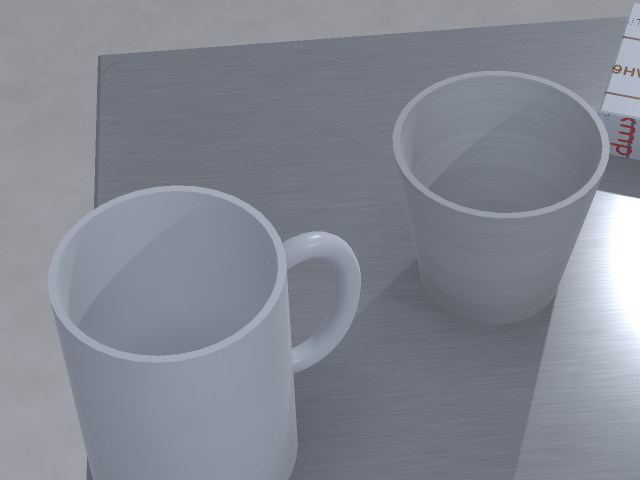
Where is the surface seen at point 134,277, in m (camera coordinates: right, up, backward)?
(-0.073, -0.015, -0.603)

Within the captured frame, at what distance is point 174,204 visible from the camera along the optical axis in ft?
1.903

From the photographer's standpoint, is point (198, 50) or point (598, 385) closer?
point (598, 385)

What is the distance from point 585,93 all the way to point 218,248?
0.259 m

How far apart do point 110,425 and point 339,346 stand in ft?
0.450

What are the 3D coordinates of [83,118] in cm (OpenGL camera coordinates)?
(-31.0, 15.9, -199.2)

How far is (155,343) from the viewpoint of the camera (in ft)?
2.083

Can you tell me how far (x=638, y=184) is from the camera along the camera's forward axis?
28.49 inches

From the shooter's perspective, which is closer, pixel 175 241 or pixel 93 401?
pixel 93 401

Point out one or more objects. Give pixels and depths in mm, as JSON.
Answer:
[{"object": "cup", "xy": [497, 169], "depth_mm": 687}]

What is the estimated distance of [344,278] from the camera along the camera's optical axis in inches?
23.56

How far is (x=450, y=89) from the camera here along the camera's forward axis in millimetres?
657

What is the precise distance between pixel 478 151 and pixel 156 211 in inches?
6.64

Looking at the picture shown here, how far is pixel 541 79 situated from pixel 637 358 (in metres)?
0.127

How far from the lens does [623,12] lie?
6.933 ft

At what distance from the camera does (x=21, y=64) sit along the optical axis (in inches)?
81.54

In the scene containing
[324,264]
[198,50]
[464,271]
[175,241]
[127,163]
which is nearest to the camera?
[175,241]

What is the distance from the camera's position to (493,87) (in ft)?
2.169
